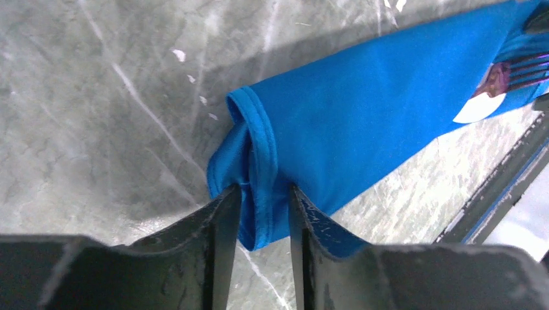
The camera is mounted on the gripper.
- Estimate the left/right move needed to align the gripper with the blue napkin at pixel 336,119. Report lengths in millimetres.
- In the left-right direction, the blue napkin at pixel 336,119 is displaced from the claw by 37 millimetres to the right.
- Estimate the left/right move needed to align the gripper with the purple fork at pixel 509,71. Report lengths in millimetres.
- In the left-right direction, the purple fork at pixel 509,71 is displaced from the claw by 168 millimetres to the right.
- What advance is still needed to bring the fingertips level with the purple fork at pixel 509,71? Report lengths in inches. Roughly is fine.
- The gripper's remaining advance to be level with the purple fork at pixel 509,71 is 3 inches.
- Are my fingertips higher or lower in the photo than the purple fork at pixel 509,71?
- The fingertips are lower in the photo.
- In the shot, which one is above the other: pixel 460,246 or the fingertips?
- The fingertips appear above pixel 460,246 in the shot.
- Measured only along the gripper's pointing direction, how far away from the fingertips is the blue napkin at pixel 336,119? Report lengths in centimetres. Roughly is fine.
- The gripper's remaining advance to be level with the blue napkin at pixel 336,119 is 2 centimetres.
